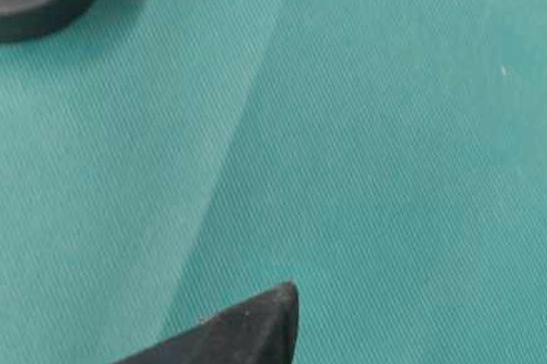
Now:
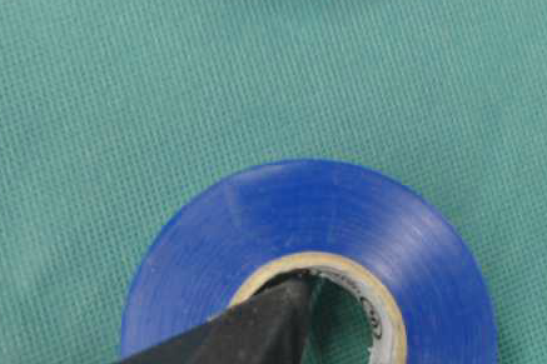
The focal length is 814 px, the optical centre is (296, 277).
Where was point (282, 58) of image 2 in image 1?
out of view
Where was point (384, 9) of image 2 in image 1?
out of view
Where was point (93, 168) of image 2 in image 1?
out of view
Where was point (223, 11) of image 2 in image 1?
out of view
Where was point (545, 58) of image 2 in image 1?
out of view
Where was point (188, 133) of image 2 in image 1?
out of view
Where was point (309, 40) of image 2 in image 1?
out of view
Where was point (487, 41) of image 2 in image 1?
out of view
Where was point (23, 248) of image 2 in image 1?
out of view
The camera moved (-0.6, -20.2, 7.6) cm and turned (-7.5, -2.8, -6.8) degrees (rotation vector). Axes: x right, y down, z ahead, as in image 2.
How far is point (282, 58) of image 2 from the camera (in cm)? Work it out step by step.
Same point in image 1: out of view, so can't triangulate
Depth by eye ≈ 17.9 cm
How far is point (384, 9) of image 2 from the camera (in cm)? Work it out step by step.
Same point in image 1: out of view, so can't triangulate
Depth by eye ≈ 18.3 cm
